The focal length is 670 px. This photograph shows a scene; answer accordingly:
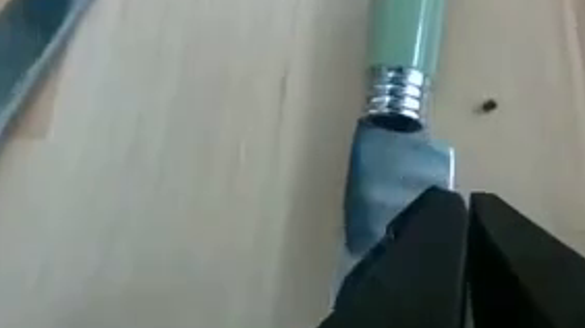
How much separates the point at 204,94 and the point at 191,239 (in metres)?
0.024

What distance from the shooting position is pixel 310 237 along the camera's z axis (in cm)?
10.7

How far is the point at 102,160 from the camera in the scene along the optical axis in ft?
0.380

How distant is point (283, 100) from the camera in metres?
0.114

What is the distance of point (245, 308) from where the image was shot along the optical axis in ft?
0.344

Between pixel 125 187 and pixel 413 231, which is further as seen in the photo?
pixel 125 187

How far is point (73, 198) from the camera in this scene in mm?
115

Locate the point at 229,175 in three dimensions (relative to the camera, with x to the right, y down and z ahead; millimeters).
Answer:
(-10, 2, 112)

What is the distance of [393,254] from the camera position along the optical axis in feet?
0.272

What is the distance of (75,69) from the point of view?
0.121 meters

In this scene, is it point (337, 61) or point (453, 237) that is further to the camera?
point (337, 61)

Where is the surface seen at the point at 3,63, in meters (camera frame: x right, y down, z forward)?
(-0.047, -0.017, 0.120)

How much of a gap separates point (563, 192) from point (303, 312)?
4.3 centimetres

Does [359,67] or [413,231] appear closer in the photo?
[413,231]

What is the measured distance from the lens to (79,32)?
122 millimetres

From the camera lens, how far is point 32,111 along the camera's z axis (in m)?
0.120

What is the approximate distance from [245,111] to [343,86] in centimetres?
1.7

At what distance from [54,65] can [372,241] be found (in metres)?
0.062

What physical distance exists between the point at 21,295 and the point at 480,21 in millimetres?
84

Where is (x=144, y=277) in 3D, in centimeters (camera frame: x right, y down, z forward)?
(-2.2, 1.7, 10.9)

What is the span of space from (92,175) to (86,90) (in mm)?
15
